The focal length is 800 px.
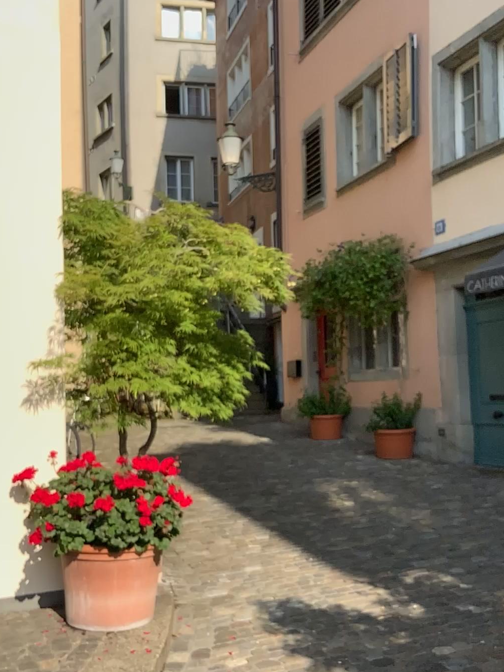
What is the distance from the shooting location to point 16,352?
4.45 meters

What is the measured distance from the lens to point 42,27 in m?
4.62

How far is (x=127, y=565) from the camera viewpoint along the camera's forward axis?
3.95 m

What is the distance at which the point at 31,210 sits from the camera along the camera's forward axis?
14.9ft

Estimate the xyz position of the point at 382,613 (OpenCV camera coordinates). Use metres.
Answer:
(0.70, 1.49, 4.23)

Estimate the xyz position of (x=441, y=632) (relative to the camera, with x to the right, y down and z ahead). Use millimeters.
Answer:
(942, 1469, 3899)

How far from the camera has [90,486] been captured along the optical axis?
4.04 m

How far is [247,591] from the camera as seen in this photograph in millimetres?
4762

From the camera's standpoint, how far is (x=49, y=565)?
4430 millimetres

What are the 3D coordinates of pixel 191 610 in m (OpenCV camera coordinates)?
(-0.34, 1.52, 4.43)

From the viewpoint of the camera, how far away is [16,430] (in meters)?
4.40

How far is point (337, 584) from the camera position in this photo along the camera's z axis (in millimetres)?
4839
